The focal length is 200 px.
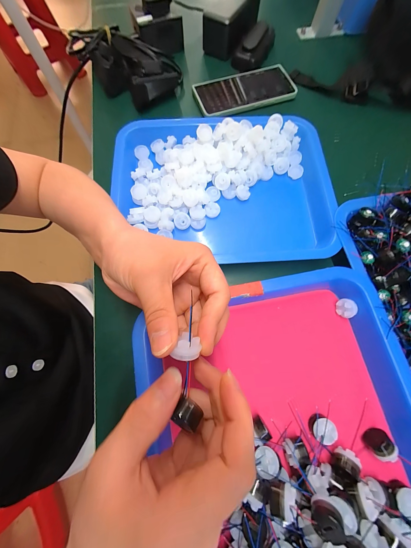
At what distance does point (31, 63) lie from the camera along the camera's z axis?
1.170 meters

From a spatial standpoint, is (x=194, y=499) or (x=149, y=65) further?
(x=149, y=65)

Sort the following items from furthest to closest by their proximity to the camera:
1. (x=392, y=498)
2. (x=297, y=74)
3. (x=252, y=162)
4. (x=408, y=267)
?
(x=297, y=74), (x=252, y=162), (x=408, y=267), (x=392, y=498)

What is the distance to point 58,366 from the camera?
24.7cm

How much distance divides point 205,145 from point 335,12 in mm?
383

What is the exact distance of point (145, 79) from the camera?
0.302 metres

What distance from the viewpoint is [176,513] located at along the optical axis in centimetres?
8.3

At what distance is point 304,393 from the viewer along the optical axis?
21.7 cm

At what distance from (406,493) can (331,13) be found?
69.2 centimetres

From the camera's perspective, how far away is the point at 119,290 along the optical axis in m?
0.164

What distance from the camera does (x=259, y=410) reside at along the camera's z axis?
0.209 meters

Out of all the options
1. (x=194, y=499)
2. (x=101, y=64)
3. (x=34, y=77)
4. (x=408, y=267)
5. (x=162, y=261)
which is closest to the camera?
(x=194, y=499)

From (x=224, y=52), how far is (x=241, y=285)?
1.407 ft

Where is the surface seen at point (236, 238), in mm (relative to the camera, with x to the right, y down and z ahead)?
(47, -54, 309)

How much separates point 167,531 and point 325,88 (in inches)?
20.82

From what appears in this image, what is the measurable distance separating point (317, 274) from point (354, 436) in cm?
16.6

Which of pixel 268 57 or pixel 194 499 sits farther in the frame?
pixel 268 57

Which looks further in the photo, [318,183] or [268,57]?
[268,57]

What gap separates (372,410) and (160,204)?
33.6cm

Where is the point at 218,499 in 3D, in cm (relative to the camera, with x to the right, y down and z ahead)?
(0.5, 9.4, 8.4)

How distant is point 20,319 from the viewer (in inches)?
8.29

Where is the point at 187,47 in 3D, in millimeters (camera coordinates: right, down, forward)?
(-32, -404, 359)

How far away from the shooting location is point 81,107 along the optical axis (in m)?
1.286
